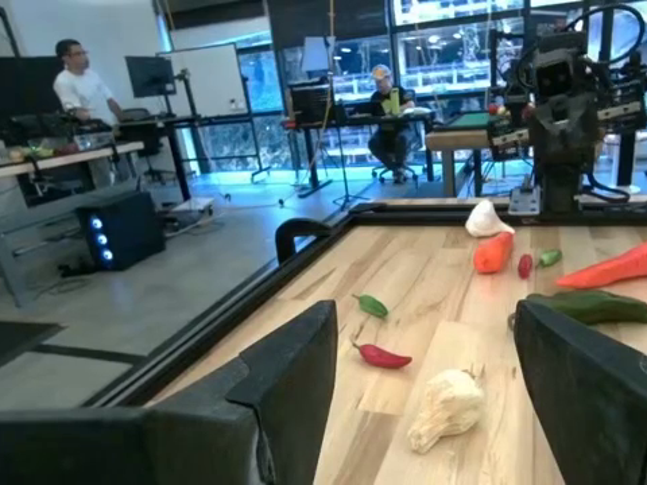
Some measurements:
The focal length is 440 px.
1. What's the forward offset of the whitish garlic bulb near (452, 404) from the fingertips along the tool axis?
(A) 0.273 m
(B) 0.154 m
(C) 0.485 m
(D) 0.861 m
(B) 0.154 m
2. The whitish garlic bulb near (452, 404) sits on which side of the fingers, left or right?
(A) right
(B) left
(A) right
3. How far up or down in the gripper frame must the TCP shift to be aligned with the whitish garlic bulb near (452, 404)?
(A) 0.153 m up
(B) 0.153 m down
(B) 0.153 m down
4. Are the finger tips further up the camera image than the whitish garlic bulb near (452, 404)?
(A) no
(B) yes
(B) yes
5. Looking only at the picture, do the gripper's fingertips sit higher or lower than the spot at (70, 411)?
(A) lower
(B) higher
(B) higher
